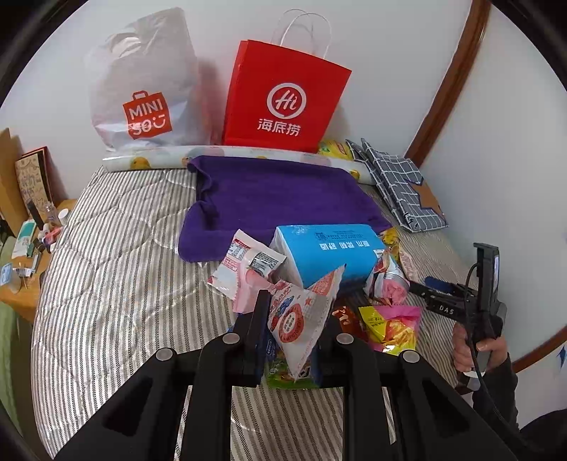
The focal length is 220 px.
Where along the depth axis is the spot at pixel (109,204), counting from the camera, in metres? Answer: 0.268 metres
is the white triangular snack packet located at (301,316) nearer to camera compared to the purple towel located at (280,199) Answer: yes
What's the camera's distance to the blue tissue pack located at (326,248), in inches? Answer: 9.8 inches
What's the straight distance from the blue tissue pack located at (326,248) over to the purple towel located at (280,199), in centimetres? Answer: 17.5 centimetres
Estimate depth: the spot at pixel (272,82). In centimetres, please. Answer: 35.1 centimetres
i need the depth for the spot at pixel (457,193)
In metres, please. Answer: 0.573 metres
